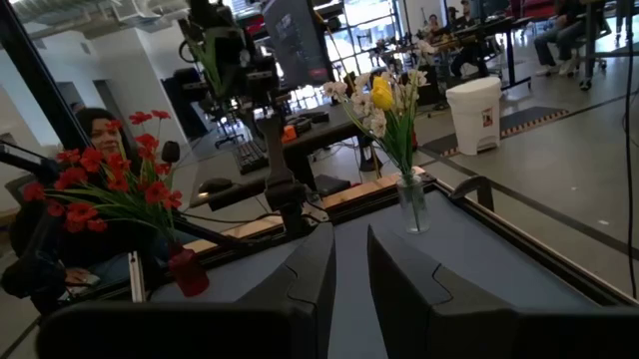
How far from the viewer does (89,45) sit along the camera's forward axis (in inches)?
193.49

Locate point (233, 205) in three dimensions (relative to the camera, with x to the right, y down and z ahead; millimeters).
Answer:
(-309, 83, 1129)

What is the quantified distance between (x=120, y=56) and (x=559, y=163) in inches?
233.42

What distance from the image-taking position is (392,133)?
585mm

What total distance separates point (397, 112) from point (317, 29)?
0.65 metres

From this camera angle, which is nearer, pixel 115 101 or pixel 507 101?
pixel 507 101

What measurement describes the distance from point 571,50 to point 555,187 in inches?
117.57

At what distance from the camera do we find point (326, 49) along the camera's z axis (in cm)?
107.7

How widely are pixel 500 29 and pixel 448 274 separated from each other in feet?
17.02

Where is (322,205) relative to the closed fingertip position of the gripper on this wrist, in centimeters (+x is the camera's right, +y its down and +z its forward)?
(-0.7, 4.5, 75.4)

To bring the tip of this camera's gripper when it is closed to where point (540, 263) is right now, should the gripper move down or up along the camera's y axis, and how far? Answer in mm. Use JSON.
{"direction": "down", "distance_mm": 112}

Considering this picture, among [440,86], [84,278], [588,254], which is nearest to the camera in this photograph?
[84,278]

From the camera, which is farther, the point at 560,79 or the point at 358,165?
the point at 560,79

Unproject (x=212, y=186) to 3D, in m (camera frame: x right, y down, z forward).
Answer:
(-0.377, 0.017, 1.115)

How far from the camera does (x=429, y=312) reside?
0.06 m

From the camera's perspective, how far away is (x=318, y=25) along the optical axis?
1.06 meters

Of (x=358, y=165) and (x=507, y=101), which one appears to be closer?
(x=358, y=165)

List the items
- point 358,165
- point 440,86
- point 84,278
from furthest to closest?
point 440,86 → point 358,165 → point 84,278

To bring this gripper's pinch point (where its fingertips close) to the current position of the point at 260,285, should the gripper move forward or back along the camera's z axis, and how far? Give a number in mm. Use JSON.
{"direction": "back", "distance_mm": 43}

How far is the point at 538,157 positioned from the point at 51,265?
311.7cm

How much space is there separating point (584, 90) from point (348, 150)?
284.7 centimetres

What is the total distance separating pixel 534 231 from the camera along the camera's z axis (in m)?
1.88

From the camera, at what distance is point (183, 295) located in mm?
710

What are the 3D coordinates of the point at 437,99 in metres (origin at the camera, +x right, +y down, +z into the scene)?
(1.799, -1.286, 5.017)

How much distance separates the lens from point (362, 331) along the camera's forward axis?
0.49 metres

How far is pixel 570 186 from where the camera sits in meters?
2.17

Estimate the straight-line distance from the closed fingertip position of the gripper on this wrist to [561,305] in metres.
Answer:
0.48
